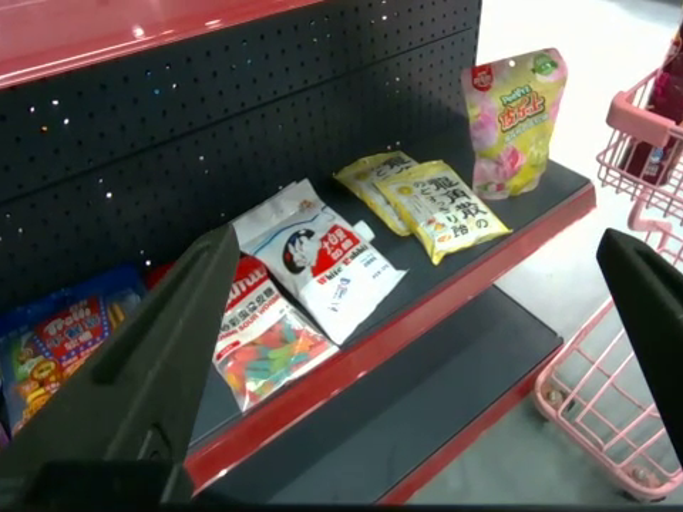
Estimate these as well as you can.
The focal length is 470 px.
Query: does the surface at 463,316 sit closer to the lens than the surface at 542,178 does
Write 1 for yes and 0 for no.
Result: 0
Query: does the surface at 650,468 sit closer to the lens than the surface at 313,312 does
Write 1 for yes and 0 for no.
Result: 0
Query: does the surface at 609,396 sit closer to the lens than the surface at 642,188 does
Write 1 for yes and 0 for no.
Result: 0
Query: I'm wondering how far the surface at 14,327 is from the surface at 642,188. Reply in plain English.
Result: Taking depth into account, the surface at 642,188 and the surface at 14,327 are 29.6 inches apart.
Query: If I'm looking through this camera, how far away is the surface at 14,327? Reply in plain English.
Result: The range from the camera to the surface at 14,327 is 21.6 inches.
